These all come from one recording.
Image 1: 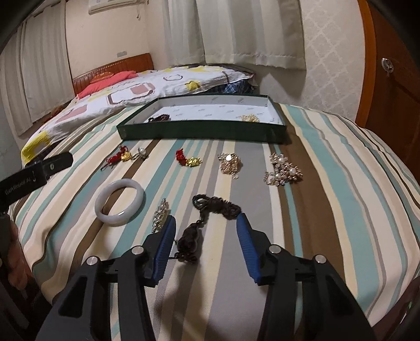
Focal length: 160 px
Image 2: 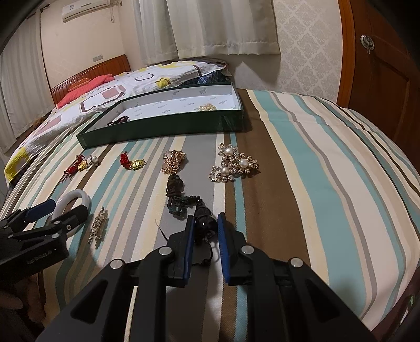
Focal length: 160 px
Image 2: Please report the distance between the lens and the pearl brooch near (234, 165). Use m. 0.159 metres.
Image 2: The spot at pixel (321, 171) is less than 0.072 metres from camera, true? No
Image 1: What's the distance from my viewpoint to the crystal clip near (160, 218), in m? That's 0.151 metres.
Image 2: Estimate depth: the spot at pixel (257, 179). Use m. It's 0.156 metres away.
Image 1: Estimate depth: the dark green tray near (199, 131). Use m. The depth is 0.265 metres.
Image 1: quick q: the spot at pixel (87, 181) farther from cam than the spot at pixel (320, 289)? Yes
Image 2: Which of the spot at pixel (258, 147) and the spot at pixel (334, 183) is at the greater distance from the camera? I think the spot at pixel (258, 147).
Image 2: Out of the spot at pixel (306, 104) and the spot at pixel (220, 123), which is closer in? The spot at pixel (220, 123), by the look of it.
